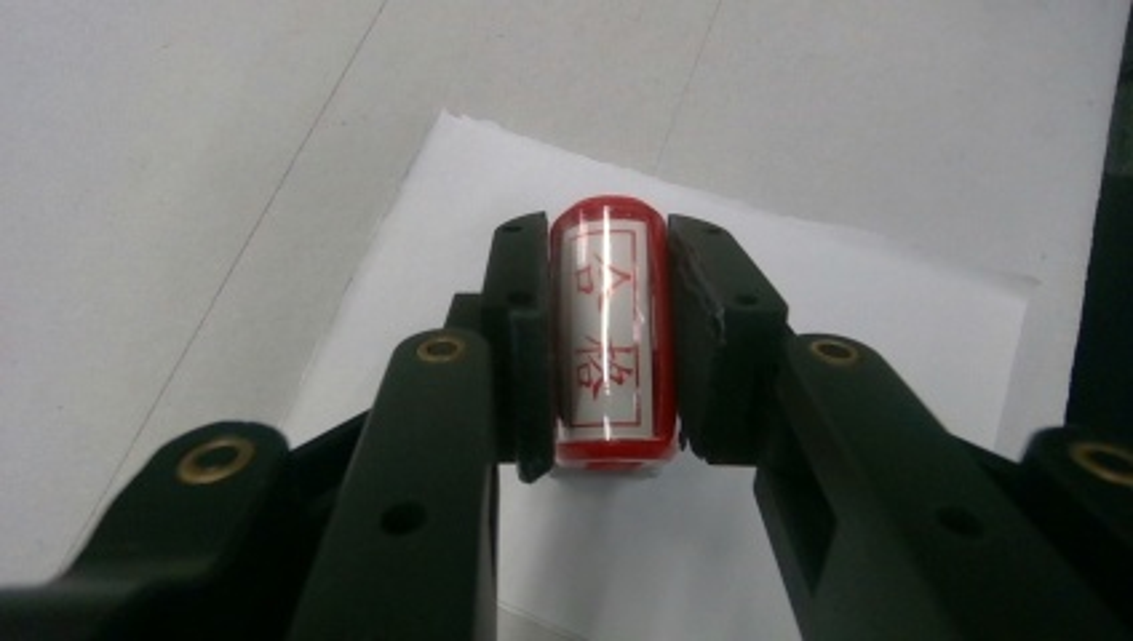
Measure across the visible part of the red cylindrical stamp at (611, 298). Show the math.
Actual size ≈ 4.9 cm
Endpoints: (609, 196), (616, 468)
Size in pixels = √((616 - 609)² + (468 - 196)²) = 272 px
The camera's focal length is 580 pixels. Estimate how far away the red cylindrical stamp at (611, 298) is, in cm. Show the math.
Distance from the camera = focal length × actual size / size in pixels = 580 × 4.9 / 272 = 10.4 cm
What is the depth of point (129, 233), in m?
0.151
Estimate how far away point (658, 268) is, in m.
0.107
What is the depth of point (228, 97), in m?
0.161
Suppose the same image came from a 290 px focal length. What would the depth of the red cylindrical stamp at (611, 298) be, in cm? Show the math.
Distance from the camera = focal length × actual size / size in pixels = 290 × 4.9 / 272 = 5.2 cm
